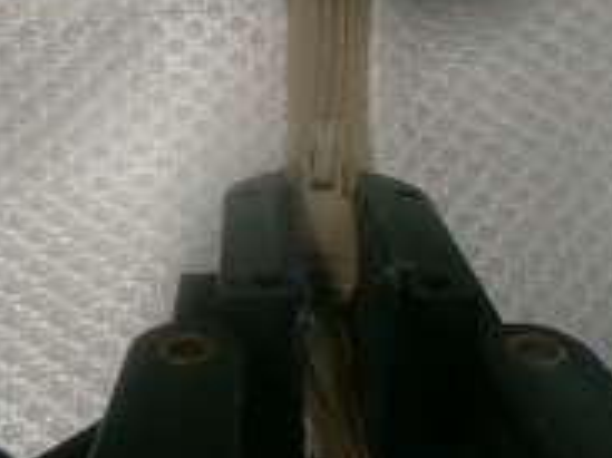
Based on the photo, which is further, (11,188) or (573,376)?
(11,188)

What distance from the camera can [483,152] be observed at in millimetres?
122

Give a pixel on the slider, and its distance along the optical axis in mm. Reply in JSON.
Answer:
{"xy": [329, 158], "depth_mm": 101}

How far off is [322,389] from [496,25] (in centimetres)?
6.8

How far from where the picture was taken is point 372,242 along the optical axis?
0.280 ft

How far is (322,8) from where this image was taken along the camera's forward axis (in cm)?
11.9

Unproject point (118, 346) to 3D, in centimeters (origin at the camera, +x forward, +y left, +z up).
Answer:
(11.6, 3.0, -1.9)

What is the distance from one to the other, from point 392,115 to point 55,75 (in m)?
0.056

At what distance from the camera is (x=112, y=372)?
0.379ft

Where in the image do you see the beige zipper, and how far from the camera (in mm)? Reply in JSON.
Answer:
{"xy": [339, 18], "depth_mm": 119}

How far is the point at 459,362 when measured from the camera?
2.93 inches

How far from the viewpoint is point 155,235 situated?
4.60 inches

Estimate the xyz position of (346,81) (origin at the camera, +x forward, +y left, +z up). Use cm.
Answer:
(11.5, -0.6, 2.3)

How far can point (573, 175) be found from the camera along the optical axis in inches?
4.85

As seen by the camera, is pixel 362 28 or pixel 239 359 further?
pixel 362 28

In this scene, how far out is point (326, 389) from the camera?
0.319ft

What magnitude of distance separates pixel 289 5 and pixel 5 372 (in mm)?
75

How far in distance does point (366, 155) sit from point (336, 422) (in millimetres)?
37
